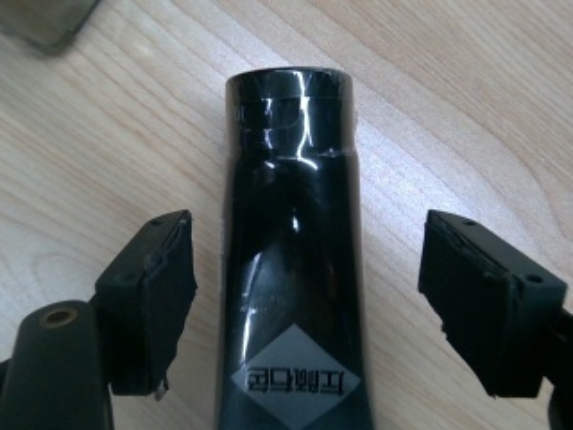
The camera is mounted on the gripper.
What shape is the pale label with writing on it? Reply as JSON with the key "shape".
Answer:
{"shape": "diamond"}
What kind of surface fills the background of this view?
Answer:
It is a light surface with a wood-grain pattern.
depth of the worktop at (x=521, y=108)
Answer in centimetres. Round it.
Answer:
14
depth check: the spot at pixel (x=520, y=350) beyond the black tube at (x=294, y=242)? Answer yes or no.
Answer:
no
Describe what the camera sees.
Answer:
A shiny black container with a pale label lies between two dark gripper fingers, above a light wood-grain surface. Part of another, greenish-grey object shows in the top left corner.
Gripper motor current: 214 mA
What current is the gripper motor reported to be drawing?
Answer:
214 mA
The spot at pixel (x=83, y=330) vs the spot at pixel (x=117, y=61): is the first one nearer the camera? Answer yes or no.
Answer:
yes
